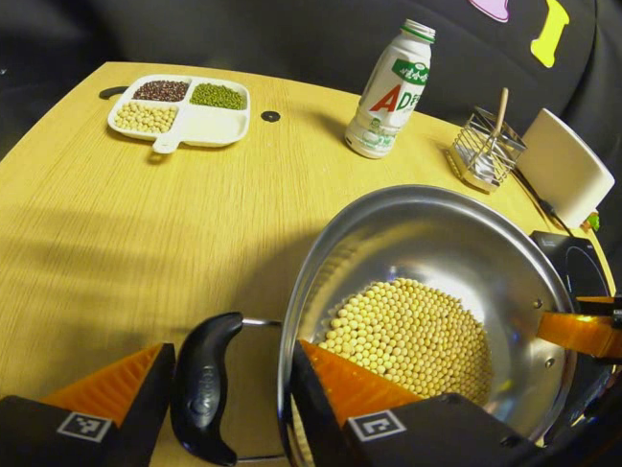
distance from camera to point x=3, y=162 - 17 centimetres
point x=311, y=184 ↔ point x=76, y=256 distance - 23 centimetres
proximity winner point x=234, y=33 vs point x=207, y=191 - point x=207, y=191
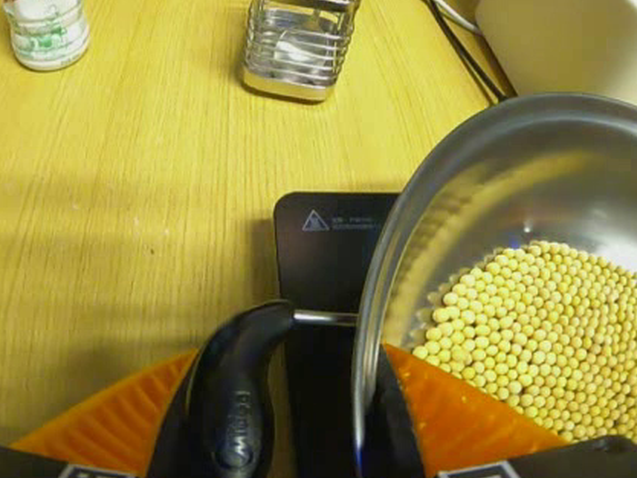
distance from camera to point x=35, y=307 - 24 centimetres
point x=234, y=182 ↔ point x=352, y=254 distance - 12 centimetres
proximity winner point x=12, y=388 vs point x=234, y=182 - point x=12, y=388
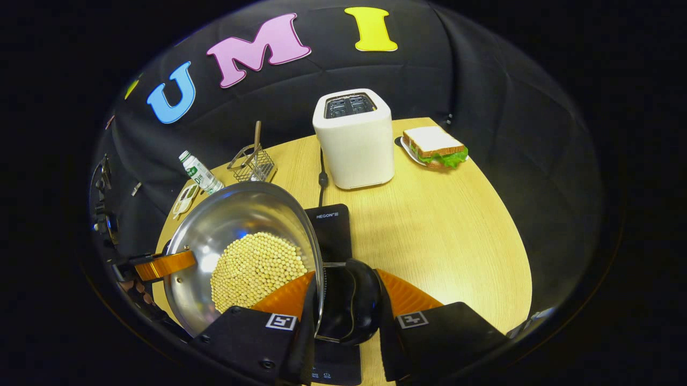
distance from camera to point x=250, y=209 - 21 centimetres
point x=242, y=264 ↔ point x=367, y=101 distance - 38 centimetres
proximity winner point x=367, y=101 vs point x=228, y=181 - point x=367, y=101
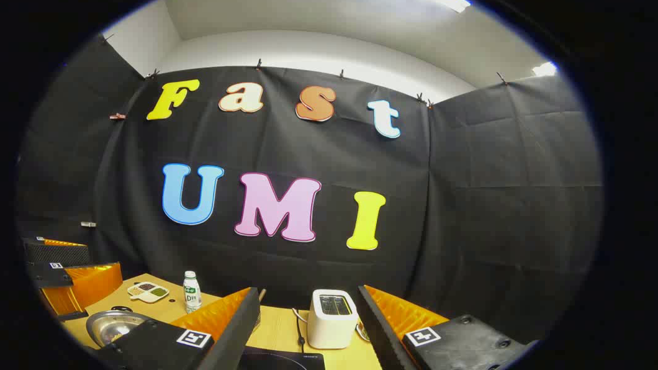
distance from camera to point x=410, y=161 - 112 centimetres
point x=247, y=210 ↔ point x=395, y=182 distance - 80 centimetres
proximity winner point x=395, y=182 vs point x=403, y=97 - point x=395, y=182
